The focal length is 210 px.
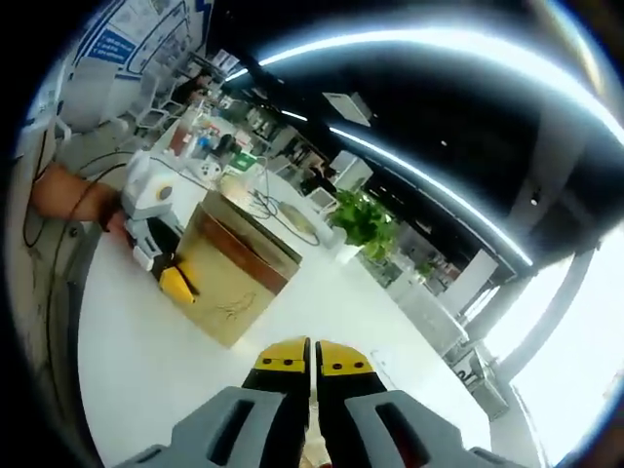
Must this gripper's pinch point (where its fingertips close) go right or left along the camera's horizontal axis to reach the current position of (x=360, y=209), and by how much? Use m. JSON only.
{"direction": "right", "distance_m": 0.149}

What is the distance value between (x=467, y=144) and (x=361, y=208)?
2738 millimetres

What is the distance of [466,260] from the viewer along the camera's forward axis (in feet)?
16.724

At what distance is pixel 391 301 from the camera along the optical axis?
1034mm

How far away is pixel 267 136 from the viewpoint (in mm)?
5580

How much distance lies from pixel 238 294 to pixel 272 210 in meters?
0.700

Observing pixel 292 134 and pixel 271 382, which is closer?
pixel 271 382

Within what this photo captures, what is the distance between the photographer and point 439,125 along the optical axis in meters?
2.413

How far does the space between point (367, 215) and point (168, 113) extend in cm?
267.4

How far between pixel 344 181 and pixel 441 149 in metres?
3.047

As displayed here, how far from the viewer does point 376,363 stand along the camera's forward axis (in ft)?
1.471

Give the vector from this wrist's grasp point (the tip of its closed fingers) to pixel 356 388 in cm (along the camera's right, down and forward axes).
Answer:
(0.2, 0.2, -6.3)

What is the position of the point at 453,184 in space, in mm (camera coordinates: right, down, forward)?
(2697, -1124, 3492)

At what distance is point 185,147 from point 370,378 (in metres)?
0.707

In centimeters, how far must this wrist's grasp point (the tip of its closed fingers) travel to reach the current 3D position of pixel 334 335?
35.5

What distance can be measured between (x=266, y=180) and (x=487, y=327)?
15.611 ft

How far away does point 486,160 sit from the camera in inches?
84.32

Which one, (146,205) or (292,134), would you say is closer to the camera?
(146,205)

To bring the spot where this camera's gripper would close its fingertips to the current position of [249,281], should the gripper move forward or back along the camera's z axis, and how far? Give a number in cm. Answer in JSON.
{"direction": "forward", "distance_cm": 7.2}

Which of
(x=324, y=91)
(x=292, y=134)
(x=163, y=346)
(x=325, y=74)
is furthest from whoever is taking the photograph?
(x=292, y=134)

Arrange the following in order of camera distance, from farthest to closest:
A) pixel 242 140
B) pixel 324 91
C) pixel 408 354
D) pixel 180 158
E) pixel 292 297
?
1. pixel 324 91
2. pixel 242 140
3. pixel 408 354
4. pixel 180 158
5. pixel 292 297

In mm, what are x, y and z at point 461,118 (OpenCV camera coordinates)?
(1837, -1590, 1897)

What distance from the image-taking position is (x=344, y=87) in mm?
3217

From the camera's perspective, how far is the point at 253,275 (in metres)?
0.197

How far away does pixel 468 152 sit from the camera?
2.369 m

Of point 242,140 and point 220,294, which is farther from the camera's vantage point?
point 242,140

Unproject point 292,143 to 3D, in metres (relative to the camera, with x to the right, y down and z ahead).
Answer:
(-0.870, -2.888, 5.720)
